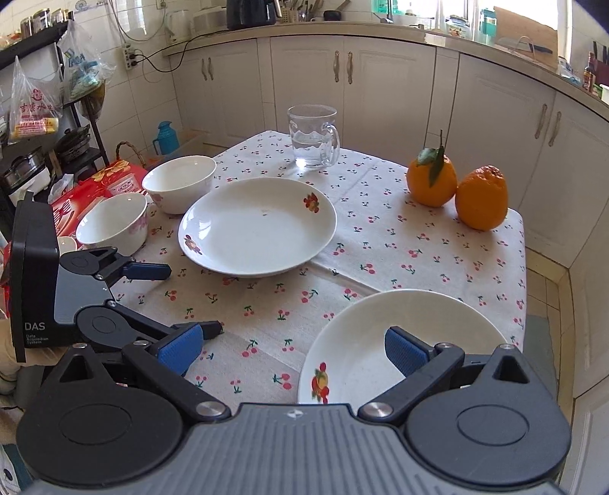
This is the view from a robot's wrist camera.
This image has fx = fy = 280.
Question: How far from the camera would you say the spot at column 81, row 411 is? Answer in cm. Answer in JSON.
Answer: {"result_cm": 4.3}

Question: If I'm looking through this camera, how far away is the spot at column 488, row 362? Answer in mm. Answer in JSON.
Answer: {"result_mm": 74}

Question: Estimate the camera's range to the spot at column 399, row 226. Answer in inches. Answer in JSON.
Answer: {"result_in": 13.7}

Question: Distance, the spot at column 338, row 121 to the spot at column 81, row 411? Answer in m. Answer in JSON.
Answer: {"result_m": 1.293}

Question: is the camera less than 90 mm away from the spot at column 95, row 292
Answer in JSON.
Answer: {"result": false}

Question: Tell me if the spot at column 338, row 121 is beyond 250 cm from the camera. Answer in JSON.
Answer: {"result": false}

